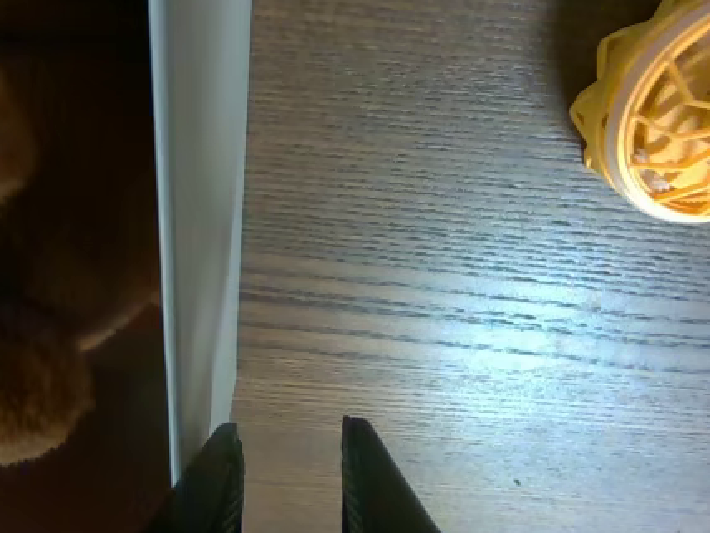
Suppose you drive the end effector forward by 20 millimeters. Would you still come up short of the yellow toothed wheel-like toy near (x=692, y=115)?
yes
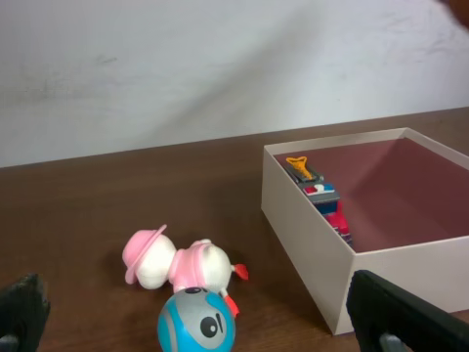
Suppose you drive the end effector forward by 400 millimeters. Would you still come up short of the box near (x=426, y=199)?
no
